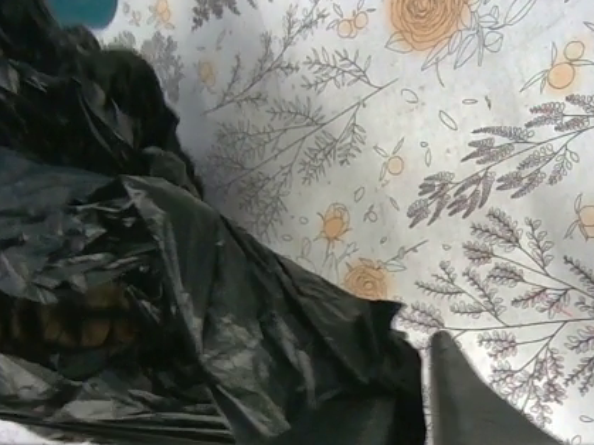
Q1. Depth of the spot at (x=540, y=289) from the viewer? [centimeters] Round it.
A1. 25 centimetres

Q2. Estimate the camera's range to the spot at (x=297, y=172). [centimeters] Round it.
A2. 34 centimetres

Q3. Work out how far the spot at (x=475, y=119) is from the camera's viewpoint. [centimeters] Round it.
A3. 27 centimetres

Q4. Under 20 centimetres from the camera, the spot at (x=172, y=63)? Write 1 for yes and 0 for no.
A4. 0

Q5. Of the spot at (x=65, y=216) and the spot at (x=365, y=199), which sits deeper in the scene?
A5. the spot at (x=365, y=199)

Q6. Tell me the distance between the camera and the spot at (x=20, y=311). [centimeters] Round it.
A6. 20 centimetres

